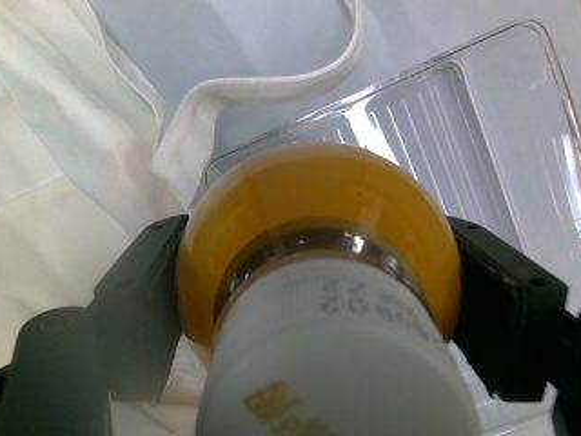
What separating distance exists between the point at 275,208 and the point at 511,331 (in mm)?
50

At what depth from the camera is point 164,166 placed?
17.1 cm

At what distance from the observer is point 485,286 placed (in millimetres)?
83

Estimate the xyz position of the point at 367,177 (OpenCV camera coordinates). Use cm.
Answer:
(1.6, -0.8, 8.1)

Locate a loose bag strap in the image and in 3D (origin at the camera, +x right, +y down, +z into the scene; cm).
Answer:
[289, 82], at (-0.1, -6.6, 19.1)

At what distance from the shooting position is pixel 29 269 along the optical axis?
10.39 inches

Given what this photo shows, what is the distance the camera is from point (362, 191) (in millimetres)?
79

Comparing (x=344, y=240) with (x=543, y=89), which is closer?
(x=344, y=240)

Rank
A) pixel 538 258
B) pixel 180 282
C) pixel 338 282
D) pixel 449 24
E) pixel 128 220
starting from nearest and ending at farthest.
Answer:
pixel 338 282 < pixel 180 282 < pixel 128 220 < pixel 449 24 < pixel 538 258

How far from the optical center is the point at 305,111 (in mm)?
246

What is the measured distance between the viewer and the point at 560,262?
265 millimetres

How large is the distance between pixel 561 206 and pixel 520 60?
0.312ft

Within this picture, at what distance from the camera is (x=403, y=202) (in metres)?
0.08

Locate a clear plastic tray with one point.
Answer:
(505,137)

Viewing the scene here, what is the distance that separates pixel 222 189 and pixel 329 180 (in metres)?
0.02

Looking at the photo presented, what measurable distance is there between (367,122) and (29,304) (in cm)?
25.8

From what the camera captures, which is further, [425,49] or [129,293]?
[425,49]

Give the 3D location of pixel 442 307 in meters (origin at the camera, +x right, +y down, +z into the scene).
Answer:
(0.031, 0.019, 0.083)

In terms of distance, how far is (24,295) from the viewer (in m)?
0.26
